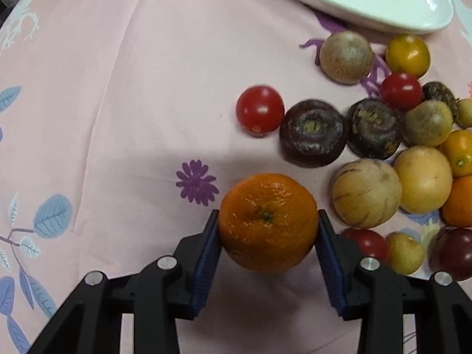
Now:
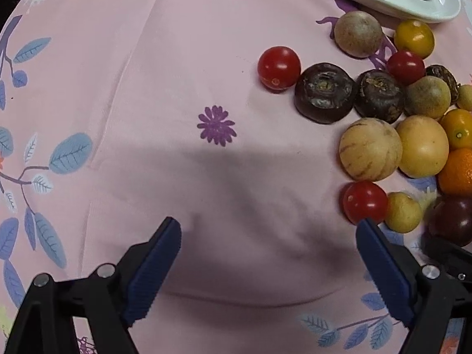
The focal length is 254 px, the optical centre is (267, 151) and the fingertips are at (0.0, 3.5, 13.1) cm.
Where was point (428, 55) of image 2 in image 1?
[424, 73]
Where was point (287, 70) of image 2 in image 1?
[269, 114]
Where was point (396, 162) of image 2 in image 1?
[395, 206]
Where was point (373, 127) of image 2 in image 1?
[368, 172]
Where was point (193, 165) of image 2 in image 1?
[176, 227]
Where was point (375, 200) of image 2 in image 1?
[373, 250]
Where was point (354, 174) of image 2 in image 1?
[350, 223]
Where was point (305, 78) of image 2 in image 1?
[290, 120]
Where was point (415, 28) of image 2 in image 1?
[409, 45]
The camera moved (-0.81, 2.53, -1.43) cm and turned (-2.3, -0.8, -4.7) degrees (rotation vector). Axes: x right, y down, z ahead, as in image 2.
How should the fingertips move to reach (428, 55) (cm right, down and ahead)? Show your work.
Match in image 1: (424, 73)
Lens distortion: too large to triangulate
Depth: about 17.9 cm
Right of the camera: about 14.1 cm
Down from the camera: about -8.5 cm
From the fingertips = (right, down, depth) - fingertips = (14.1, -8.5, 17.9) - (0.0, 3.5, 13.1) = (14.1, -12.0, 4.8) cm
Between the fingers? no
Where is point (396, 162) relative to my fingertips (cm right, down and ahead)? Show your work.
Match in image 1: (395, 206)
Lens distortion: too large to triangulate
Depth: about 14.2 cm
Right of the camera: about 7.9 cm
Down from the camera: about 0.7 cm
From the fingertips = (right, down, depth) - fingertips = (7.9, 0.7, 14.2) - (0.0, 3.5, 13.1) = (7.9, -2.8, 1.1) cm
Between the fingers? no
